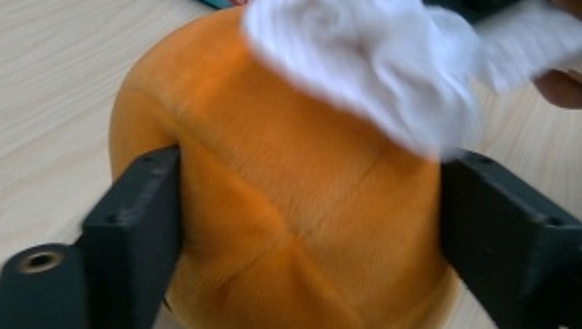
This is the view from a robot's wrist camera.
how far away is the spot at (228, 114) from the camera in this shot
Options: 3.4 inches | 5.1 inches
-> 3.4 inches
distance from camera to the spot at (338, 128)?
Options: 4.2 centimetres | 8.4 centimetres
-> 8.4 centimetres
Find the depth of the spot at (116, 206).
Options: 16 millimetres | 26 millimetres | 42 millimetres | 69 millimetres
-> 69 millimetres
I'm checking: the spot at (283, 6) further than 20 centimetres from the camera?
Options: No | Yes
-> No
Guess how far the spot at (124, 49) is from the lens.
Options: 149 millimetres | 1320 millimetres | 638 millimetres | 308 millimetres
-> 308 millimetres
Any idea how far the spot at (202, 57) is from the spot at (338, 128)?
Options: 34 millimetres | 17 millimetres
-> 34 millimetres
